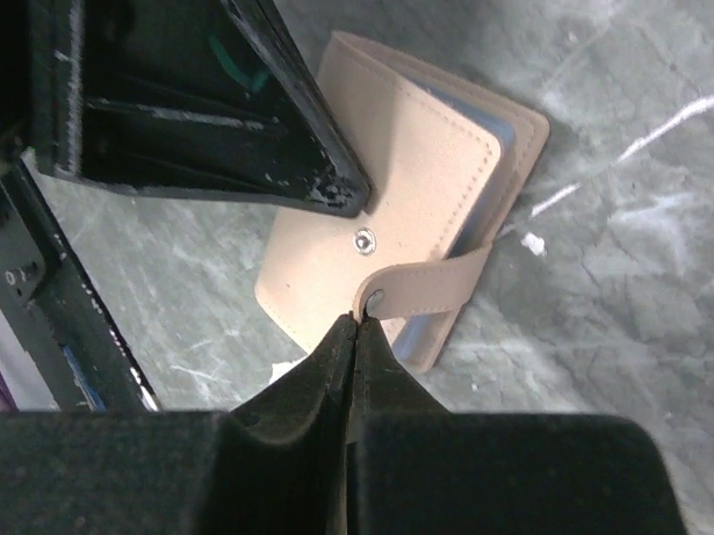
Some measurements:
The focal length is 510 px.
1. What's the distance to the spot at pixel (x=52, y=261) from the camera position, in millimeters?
341 mm.
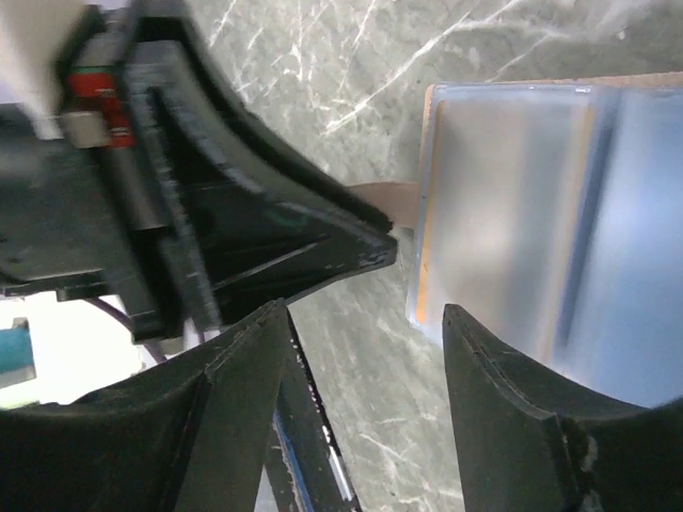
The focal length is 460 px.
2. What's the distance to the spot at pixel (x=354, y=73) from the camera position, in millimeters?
243 mm.
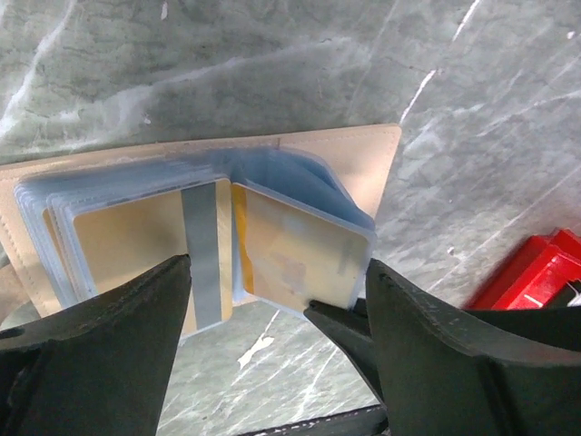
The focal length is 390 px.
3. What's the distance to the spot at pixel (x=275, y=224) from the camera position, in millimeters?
154 mm.
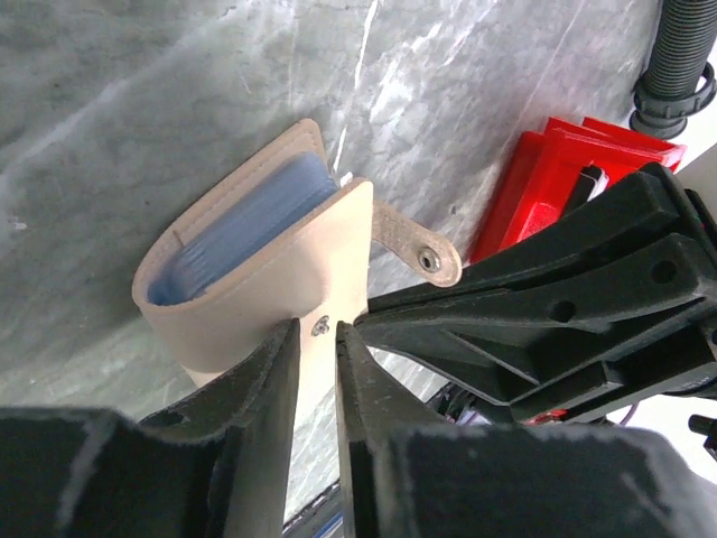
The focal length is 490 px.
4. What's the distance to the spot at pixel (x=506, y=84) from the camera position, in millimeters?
261 mm.
